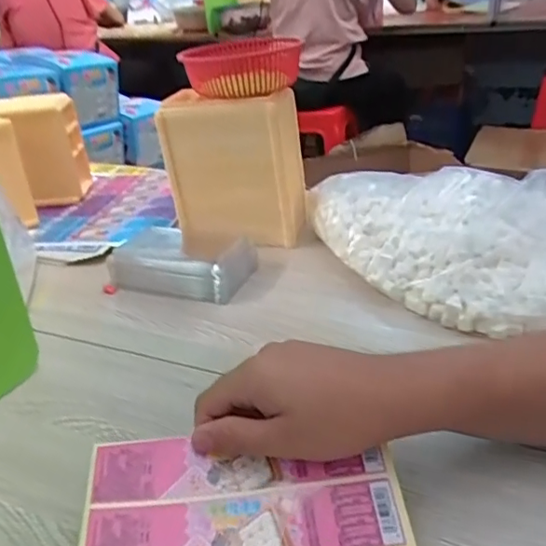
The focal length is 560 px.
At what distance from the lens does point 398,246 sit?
1.776 feet

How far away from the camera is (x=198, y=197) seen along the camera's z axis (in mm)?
643

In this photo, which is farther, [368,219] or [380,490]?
[368,219]

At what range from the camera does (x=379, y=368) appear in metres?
0.307

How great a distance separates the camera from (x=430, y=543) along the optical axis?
0.310 m

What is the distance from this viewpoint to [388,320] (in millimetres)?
505

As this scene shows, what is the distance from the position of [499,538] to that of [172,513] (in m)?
0.182

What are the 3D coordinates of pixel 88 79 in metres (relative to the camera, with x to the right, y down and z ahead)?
(-0.414, -0.433, 1.250)

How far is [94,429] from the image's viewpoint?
0.416 meters

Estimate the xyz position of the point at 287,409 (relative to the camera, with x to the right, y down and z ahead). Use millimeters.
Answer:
(8, 75, 308)

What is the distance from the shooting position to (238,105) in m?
0.590

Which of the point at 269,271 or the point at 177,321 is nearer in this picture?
the point at 177,321

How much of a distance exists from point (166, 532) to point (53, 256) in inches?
17.87

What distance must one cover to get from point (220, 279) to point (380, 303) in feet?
0.508

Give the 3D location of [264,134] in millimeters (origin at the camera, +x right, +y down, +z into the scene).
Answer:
(-10, -149, 601)

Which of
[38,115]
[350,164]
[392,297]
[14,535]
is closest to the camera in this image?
[14,535]

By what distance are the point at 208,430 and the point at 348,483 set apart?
0.283 ft

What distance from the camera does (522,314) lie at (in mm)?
457

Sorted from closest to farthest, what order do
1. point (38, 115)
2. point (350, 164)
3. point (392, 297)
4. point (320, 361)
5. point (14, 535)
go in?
point (320, 361)
point (14, 535)
point (392, 297)
point (38, 115)
point (350, 164)

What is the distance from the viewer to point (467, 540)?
1.023ft

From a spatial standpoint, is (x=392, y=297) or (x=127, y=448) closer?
(x=127, y=448)

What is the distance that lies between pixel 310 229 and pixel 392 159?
1.863 meters

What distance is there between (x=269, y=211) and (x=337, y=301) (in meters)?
0.158
